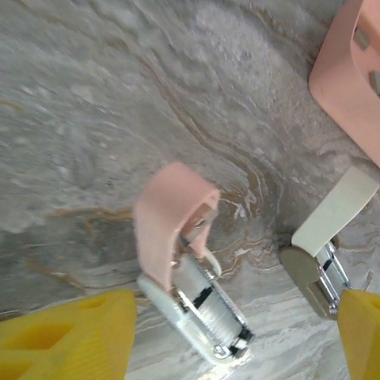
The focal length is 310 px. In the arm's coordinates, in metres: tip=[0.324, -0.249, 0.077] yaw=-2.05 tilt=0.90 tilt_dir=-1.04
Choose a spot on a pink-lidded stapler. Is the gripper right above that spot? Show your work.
Pink-lidded stapler: pixel (190, 270)
Spot straight below the gripper: (179, 299)
Error right in the picture ≈ 0.005 m
Error up in the picture ≈ 0.012 m
Picture right, in the arm's axes = (cos(yaw), sin(yaw)) = (cos(-2.05), sin(-2.05)) = (-0.461, -0.887)
Picture up, in the arm's axes = (-sin(yaw), cos(yaw)) = (0.887, -0.461)
Move = error right · picture right + error up · picture up = 0.005 · (-0.461, -0.887) + 0.012 · (0.887, -0.461) = (0.008, -0.010) m
New position = tip + move = (0.324, -0.249) + (0.008, -0.010) = (0.332, -0.259) m
Length of the move = √(0.008² + (-0.010)²) = 0.013 m
Lined up (within 0.02 m)? 0.013 < 0.02, so yes
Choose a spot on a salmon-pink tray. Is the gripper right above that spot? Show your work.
Salmon-pink tray: pixel (371, 134)
Spot straight below the gripper: (179, 299)
Error right in the picture ≈ 0.152 m
Error up in the picture ≈ 0.114 m
Picture right, in the arm's axes = (cos(yaw), sin(yaw)) = (cos(-2.05), sin(-2.05)) = (-0.461, -0.887)
Picture up, in the arm's axes = (-sin(yaw), cos(yaw)) = (0.887, -0.461)
Move = error right · picture right + error up · picture up = 0.152 · (-0.461, -0.887) + 0.114 · (0.887, -0.461) = (0.031, -0.187) m
New position = tip + move = (0.324, -0.249) + (0.031, -0.187) = (0.355, -0.436) m
Length of the move = √(0.031² + (-0.187)²) = 0.190 m
Lined up (within 0.02 m)? 0.190 ≥ 0.02, so no
